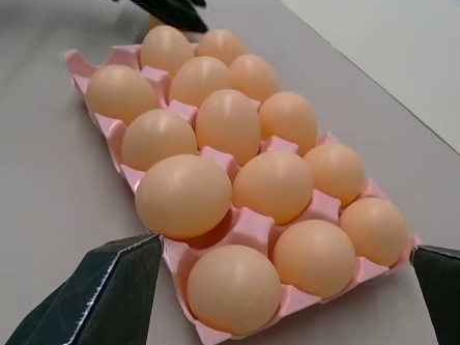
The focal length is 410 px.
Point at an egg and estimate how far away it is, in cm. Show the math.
Pixel: (234, 287)
Edge pixels: (188, 277), (279, 300)
Size in pixels = √((279 - 188)² + (300 - 277)²) = 94 px
True size ≈ 4.0 cm
Distance = focal length × true size / size in pixels = 410 × 4.0 / 94 = 17.4 cm
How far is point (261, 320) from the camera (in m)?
0.175
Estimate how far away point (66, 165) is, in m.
0.251
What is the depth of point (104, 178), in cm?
25.1
